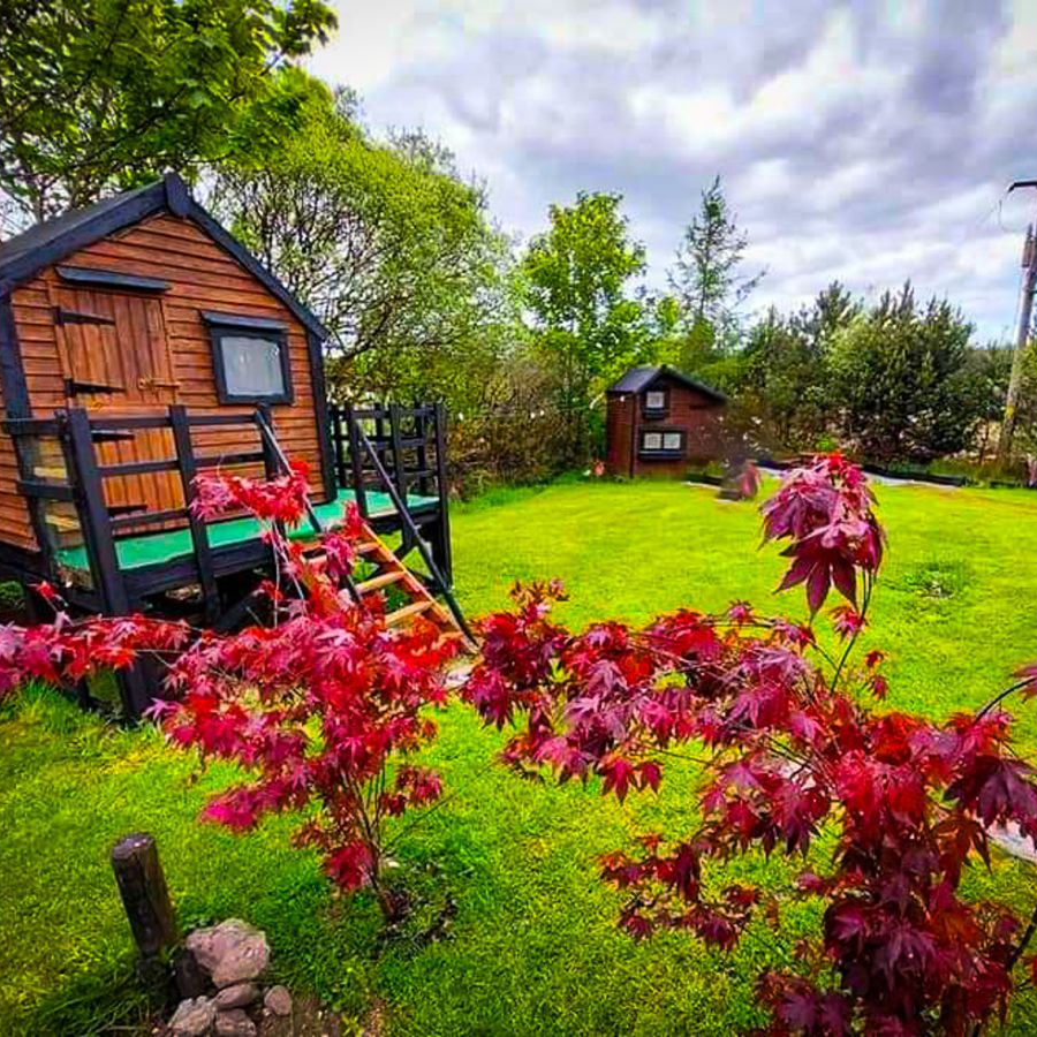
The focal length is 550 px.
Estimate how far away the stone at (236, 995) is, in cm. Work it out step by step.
Opposite edges: (212, 1002), (262, 992)
True span ≈ 19.2 cm
Apparent span = √((262 − 212)² + (1002 − 992)²) = 51 px
Distance from the camera = focal length × true span ÷ apparent span = 550 × 19.2 ÷ 51 = 207.1 cm
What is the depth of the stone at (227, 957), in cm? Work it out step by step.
Opposite edges: (194, 961), (266, 936)
True span ≈ 30.1 cm
Apparent span = √((266 − 194)² + (961 − 936)²) = 76 px
Distance from the camera = focal length × true span ÷ apparent span = 550 × 30.1 ÷ 76 = 217.8 cm
